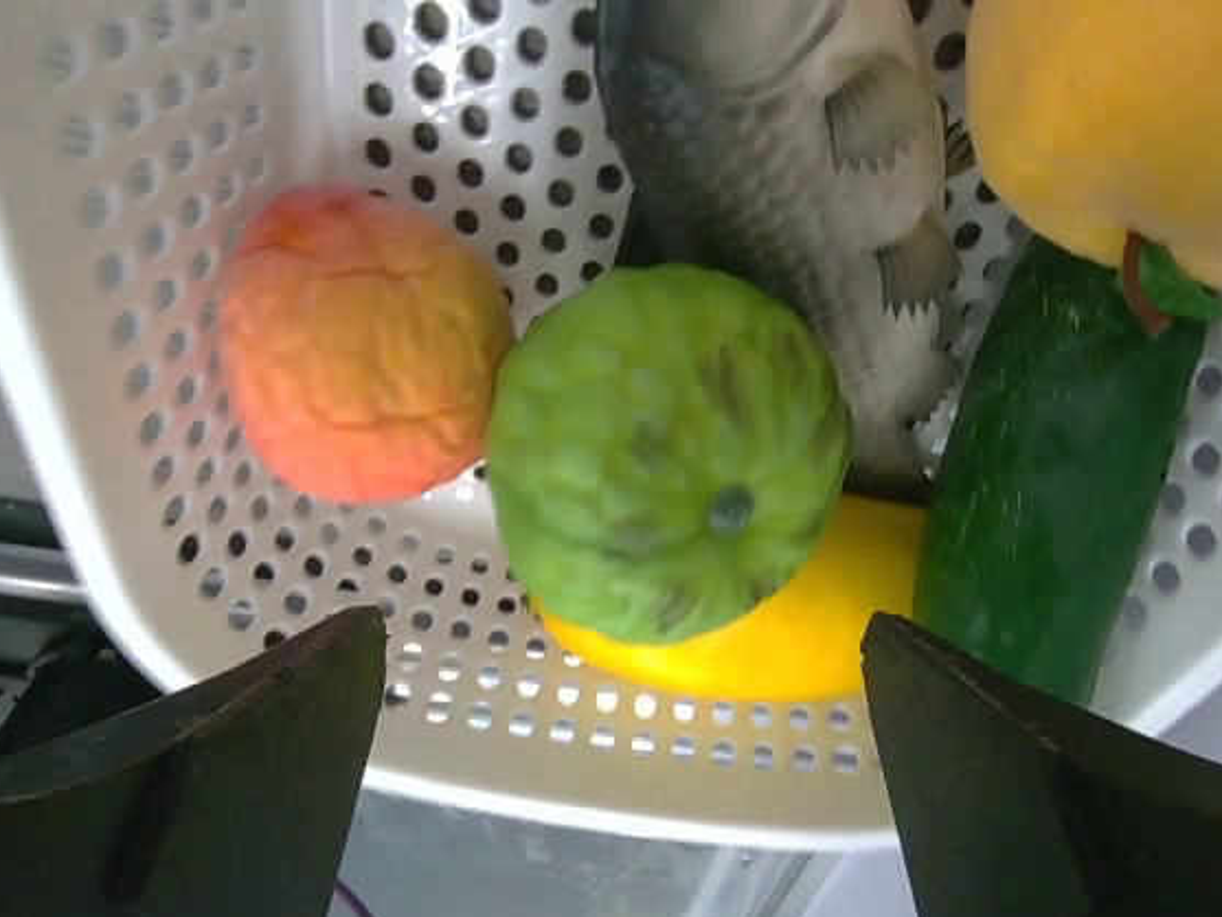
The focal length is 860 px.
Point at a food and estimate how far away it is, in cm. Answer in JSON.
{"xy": [365, 323], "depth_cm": 17.0}
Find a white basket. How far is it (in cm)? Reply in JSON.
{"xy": [108, 132], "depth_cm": 13.9}
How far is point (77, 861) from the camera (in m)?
0.068
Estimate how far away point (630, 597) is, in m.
0.159
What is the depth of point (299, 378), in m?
0.170
